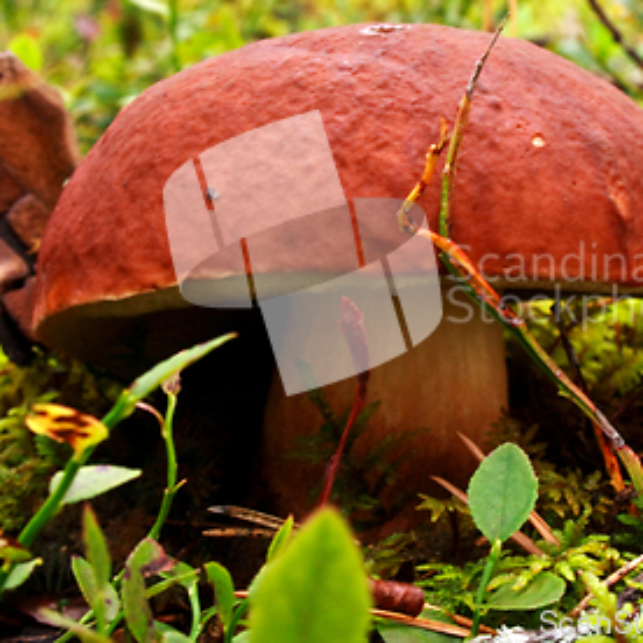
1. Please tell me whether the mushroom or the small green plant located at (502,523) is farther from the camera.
the mushroom
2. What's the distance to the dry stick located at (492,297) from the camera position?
17.1 cm
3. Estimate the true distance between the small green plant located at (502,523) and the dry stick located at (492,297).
3.8 cm
